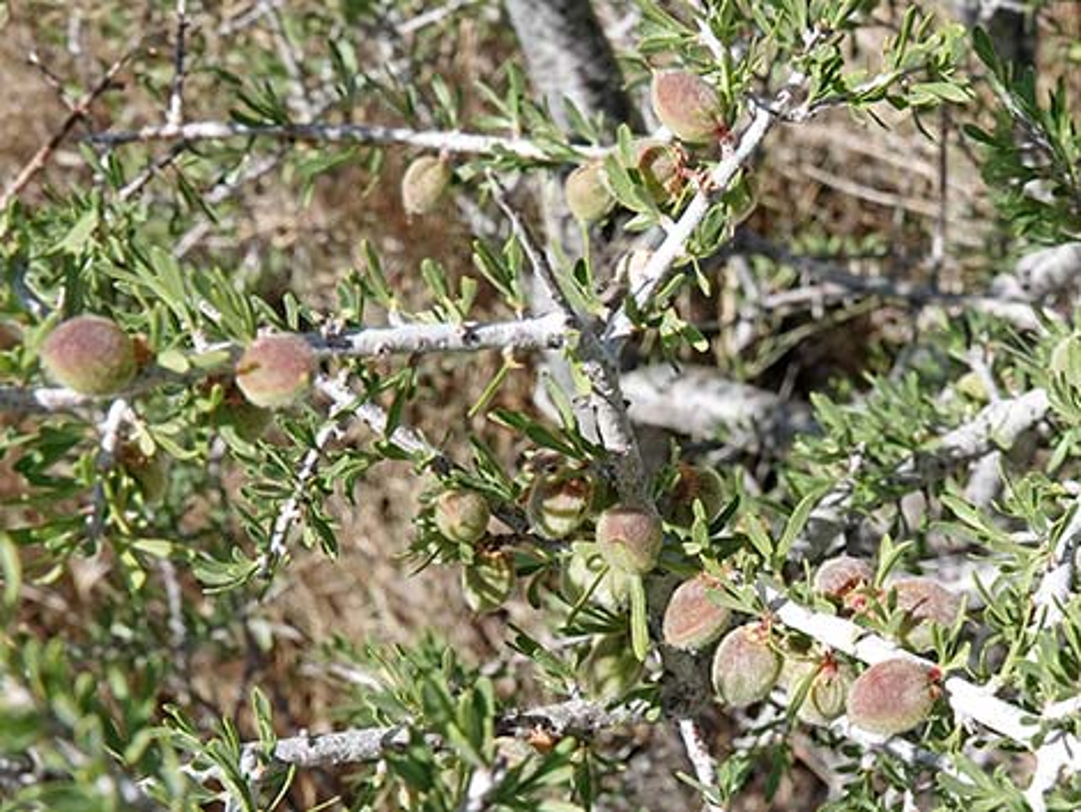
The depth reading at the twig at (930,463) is 41 centimetres.
